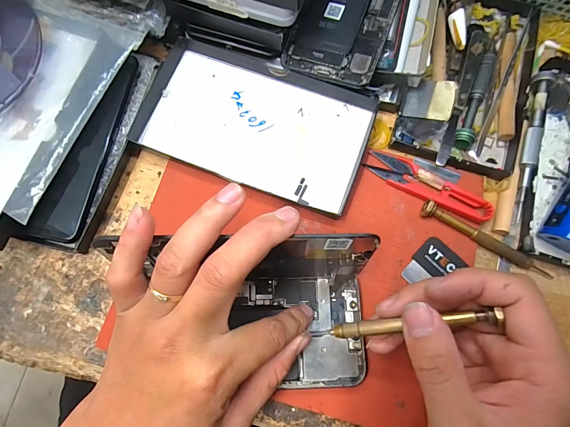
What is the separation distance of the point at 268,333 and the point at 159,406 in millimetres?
64

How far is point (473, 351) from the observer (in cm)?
18.9

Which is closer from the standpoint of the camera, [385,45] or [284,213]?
[284,213]

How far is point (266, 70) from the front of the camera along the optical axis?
0.28m

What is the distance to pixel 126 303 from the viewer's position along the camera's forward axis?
171 mm

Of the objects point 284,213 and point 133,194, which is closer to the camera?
point 284,213

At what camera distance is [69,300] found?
24.5 centimetres

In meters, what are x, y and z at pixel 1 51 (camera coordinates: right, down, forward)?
(-0.206, -0.119, 0.241)

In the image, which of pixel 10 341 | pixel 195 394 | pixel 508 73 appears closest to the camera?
pixel 195 394

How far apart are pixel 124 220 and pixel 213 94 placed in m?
0.13

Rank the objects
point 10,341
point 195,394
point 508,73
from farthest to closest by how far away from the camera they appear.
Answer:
1. point 508,73
2. point 10,341
3. point 195,394

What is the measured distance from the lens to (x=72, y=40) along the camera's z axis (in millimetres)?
242

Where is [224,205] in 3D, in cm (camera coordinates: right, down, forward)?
(-3.1, -0.4, 16.5)

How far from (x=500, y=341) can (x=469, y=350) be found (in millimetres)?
25

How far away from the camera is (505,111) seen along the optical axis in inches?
10.67

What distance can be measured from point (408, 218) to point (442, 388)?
131mm

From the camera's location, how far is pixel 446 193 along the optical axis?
0.842ft

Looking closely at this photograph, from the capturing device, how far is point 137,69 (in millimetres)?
272

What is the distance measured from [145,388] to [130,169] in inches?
6.83

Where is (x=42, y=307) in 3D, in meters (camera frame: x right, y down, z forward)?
(-0.179, 0.070, 0.242)

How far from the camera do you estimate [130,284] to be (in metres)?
0.17
